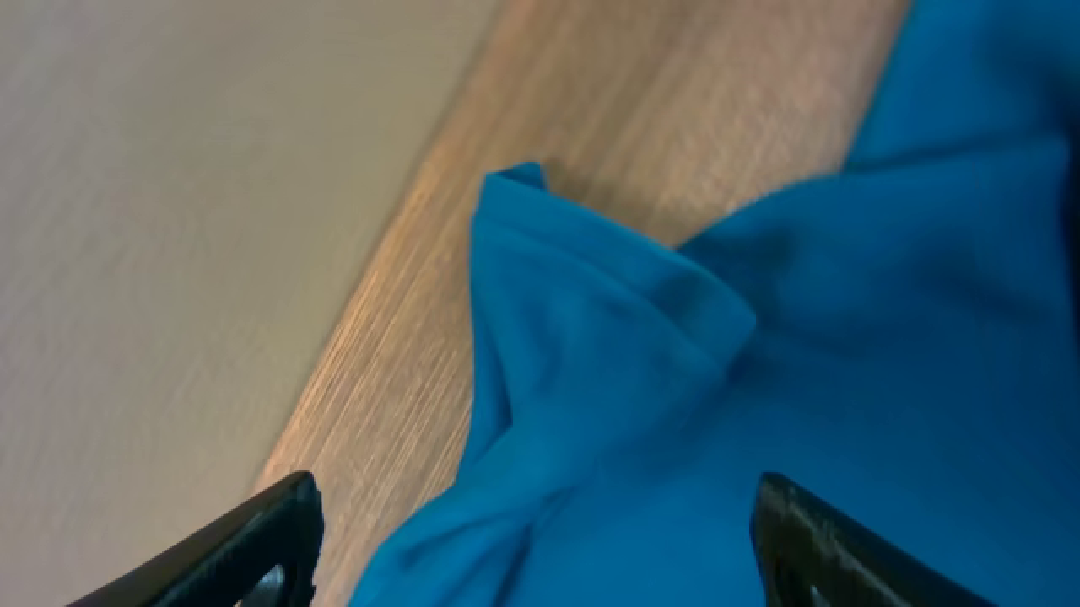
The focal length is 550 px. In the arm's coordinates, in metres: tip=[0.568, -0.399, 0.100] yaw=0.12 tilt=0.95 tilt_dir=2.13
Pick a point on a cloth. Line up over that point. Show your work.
Cloth: pixel (834, 348)
Where the gripper would land: (694, 507)
Error right in the picture ≈ 0.047 m
Error up in the picture ≈ 0.046 m
Picture right, in the arm's axes = (cos(yaw), sin(yaw)) = (cos(0.12), sin(0.12)) = (0.993, 0.120)
Picture up, in the arm's axes = (-sin(yaw), cos(yaw)) = (-0.120, 0.993)
Move = error right * picture right + error up * picture up = 0.047 * (0.993, 0.120) + 0.046 * (-0.120, 0.993) = (0.041, 0.051) m
Target = tip + move = (0.568, -0.399) + (0.041, 0.051) = (0.609, -0.348) m
Length of the move = sqrt(0.041^2 + 0.051^2) = 0.065 m
Lined up to begin with (within 0.02 m)? 0.065 >= 0.02, so no
